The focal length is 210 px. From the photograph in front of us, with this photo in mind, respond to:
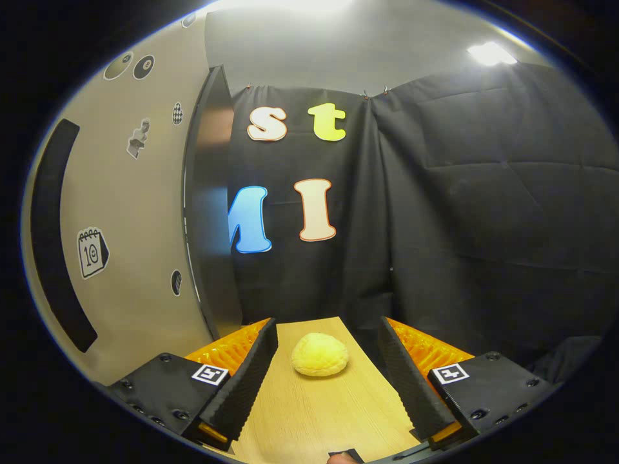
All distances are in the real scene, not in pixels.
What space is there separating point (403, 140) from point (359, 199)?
370mm

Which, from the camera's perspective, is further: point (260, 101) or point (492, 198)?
point (260, 101)

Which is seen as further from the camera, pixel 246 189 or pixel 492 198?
pixel 246 189

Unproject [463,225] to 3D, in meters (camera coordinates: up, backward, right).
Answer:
(0.029, -0.585, 0.544)

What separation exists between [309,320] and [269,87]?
4.408 feet

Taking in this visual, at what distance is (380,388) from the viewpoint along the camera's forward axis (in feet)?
1.08

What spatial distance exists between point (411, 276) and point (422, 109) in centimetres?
82.8

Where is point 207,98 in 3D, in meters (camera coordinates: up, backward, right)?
(0.310, -0.302, -0.218)

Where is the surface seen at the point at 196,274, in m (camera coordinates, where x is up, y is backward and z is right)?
(-0.087, -0.332, -0.210)

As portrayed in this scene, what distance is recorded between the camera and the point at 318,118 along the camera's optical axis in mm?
867

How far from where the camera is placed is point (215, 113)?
385mm

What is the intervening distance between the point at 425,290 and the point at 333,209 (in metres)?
0.55

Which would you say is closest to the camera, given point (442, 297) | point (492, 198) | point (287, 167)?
point (492, 198)

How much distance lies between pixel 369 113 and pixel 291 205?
70.5 centimetres

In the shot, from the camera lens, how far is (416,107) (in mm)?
659

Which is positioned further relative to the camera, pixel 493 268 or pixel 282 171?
pixel 282 171

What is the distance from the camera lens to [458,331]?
57.6 cm

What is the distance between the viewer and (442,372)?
54mm

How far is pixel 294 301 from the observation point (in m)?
0.83

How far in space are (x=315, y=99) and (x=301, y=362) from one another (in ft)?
4.11

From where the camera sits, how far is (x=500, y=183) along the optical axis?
0.44m

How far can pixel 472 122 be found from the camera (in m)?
0.47

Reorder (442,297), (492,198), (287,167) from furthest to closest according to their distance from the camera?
(287,167) > (442,297) > (492,198)
